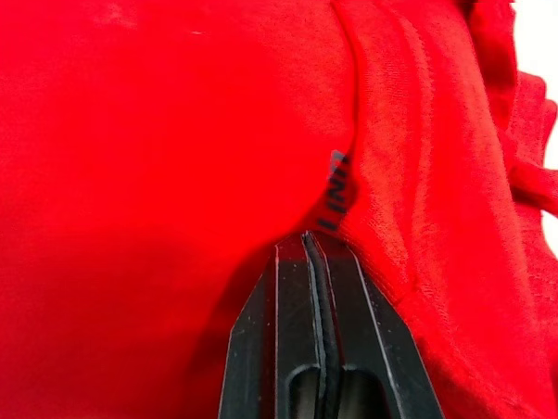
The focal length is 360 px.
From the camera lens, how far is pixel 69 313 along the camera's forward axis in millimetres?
84

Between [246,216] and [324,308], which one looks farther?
[246,216]

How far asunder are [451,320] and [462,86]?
0.262ft

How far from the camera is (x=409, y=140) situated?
4.39 inches

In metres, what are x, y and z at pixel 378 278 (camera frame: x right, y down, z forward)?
(0.022, 0.015, 0.081)

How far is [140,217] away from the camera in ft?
0.31

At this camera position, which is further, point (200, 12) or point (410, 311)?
point (200, 12)

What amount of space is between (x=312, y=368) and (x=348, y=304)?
14 millimetres

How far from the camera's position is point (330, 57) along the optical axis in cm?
12.0

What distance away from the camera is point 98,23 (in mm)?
105

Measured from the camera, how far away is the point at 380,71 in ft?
0.39

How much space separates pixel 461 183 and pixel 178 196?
0.08m

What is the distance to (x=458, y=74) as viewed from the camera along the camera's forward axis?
12.7 cm

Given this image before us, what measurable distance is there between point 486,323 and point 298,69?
0.09 metres

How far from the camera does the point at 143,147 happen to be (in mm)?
100

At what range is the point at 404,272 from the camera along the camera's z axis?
0.09m

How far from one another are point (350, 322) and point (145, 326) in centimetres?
4.9

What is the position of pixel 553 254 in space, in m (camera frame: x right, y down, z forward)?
(0.100, 0.016, 0.132)

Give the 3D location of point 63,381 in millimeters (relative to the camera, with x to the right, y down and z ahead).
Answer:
(-46, 37, 80)

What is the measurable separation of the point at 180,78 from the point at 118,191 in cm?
4.1

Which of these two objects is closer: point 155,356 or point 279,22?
point 155,356
